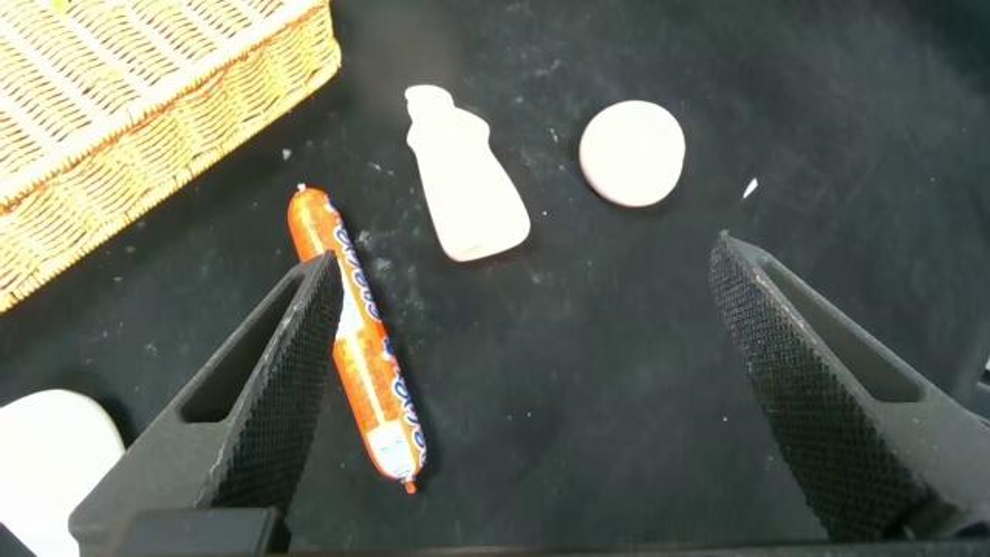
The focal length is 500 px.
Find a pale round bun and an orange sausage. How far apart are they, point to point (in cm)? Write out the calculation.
Pale round bun: at (633, 152), depth ≈ 31.7 cm
Orange sausage: at (355, 348), depth ≈ 25.3 cm
Gap in the image plane ≈ 19.7 cm
Depth gap = 31.7 − 25.3 = 6.4 cm
Total distance = √(gap in the image plane² + depth gap²) = √(19.7² + 6.4²) = 20.7 cm
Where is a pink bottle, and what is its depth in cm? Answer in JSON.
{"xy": [463, 195], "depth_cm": 29.2}
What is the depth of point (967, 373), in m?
0.337
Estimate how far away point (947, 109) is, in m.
0.418
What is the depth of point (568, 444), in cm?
27.7
